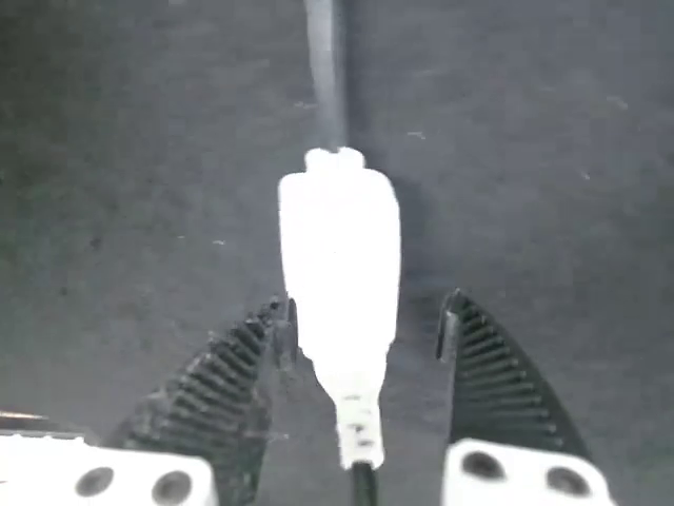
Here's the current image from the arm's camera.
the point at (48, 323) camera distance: 17 cm
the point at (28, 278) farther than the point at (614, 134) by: 4 cm
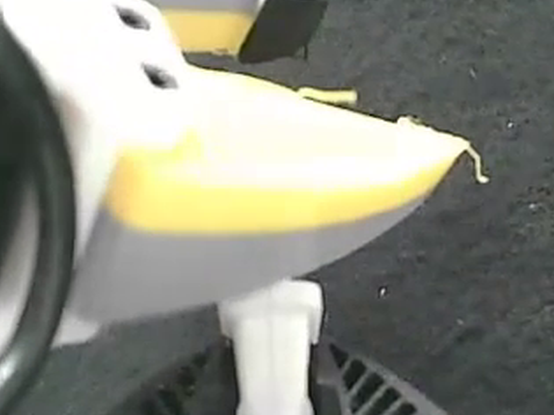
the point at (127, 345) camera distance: 20 cm
